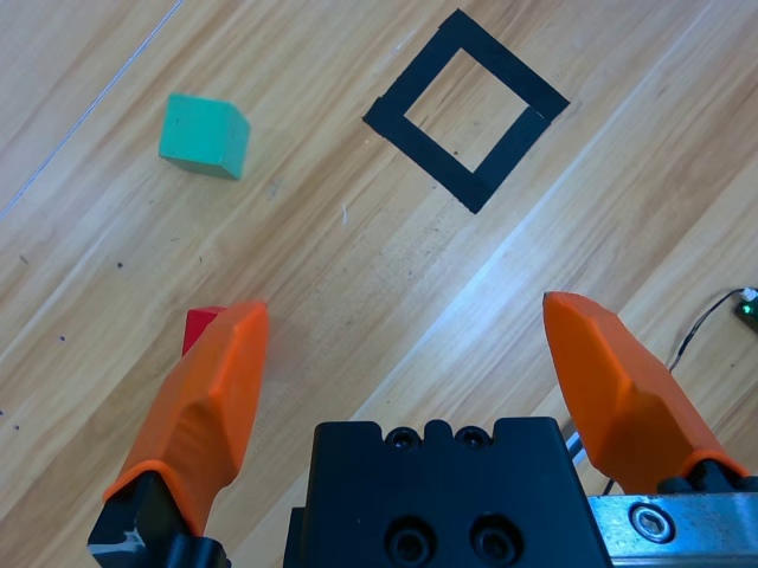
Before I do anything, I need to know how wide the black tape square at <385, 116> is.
around 101 millimeters

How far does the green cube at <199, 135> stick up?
around 41 millimeters

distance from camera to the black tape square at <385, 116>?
around 324 millimeters

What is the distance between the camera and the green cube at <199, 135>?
around 286 millimeters

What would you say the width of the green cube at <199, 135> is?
around 52 millimeters

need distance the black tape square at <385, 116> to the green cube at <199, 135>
around 124 millimeters

